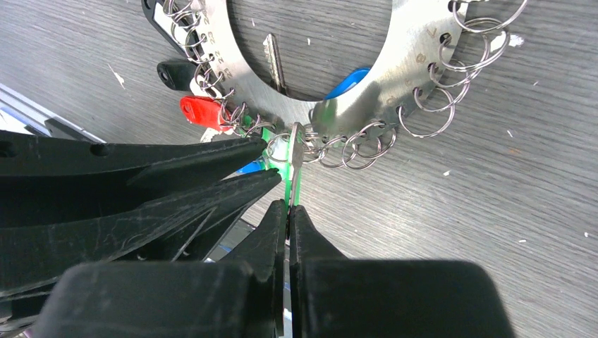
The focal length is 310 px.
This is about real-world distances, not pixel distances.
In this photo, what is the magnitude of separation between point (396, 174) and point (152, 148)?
0.128m

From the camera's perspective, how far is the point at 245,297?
3.9 centimetres

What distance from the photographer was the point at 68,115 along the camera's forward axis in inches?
14.76

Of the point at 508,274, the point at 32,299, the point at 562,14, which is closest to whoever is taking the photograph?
the point at 562,14

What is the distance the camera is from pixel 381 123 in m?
0.147

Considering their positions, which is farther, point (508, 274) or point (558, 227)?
point (508, 274)

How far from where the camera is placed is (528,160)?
12.7cm

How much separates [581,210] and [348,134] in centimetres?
10.5

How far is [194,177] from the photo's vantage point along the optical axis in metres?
0.168

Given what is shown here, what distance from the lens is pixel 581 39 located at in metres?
0.099

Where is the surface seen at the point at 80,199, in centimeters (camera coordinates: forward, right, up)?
(14.3, -10.1, -1.3)

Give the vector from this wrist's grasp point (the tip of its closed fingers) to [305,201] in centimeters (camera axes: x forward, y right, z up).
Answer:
(7.1, 1.0, -0.2)

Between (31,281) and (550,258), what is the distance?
21.7cm

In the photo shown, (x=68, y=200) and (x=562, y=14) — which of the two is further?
(x=68, y=200)

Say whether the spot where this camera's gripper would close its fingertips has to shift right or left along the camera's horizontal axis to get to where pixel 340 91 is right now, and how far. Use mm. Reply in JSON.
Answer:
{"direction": "right", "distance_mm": 25}

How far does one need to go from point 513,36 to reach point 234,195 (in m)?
0.133

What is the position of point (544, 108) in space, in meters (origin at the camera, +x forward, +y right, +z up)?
(0.114, 0.095, 0.025)

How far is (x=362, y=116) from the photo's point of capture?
0.151 m

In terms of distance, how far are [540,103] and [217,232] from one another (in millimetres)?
165

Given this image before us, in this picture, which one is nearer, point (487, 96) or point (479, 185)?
point (487, 96)

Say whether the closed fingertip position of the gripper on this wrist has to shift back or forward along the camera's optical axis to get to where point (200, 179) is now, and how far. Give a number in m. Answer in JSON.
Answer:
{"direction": "forward", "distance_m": 0.024}

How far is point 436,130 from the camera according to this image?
142 millimetres

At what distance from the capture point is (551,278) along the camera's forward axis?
0.151 metres

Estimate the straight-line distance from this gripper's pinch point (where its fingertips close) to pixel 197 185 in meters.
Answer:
0.062

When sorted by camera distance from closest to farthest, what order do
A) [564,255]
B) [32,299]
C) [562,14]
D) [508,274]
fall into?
1. [562,14]
2. [32,299]
3. [564,255]
4. [508,274]

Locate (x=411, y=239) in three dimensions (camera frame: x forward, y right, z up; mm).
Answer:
(187, 71, -41)

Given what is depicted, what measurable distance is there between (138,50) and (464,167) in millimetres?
234
